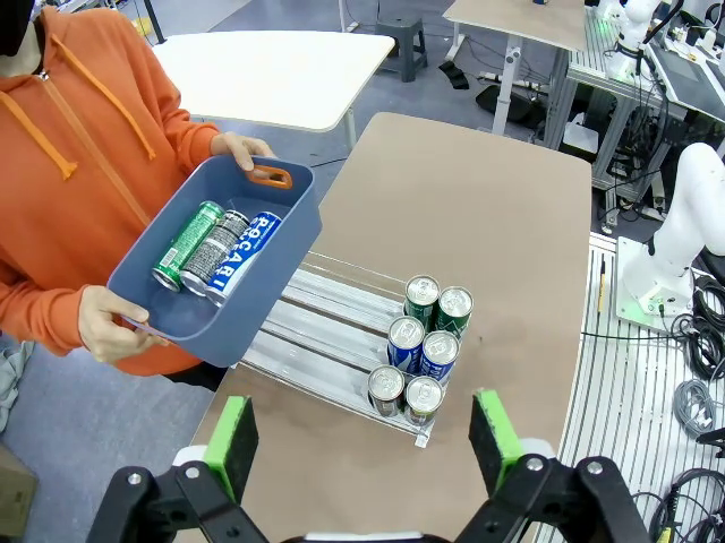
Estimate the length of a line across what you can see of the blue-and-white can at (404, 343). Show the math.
Physical size ≈ 4.6 cm
Opposite edges: (388, 341), (421, 346)
Size in the image = sqrt((421 - 388)^2 + (346 - 341)^2) = 33 px
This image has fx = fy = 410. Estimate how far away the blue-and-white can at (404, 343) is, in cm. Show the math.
Depth = focal length * physical size / size in the image = 410 * 4.6 / 33 = 57.2 cm
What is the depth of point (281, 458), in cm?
61.7
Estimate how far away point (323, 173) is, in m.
2.229
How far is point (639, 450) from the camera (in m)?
0.670
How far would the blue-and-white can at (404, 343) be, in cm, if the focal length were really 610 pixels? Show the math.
Depth = focal length * physical size / size in the image = 610 * 4.6 / 33 = 85.0 cm
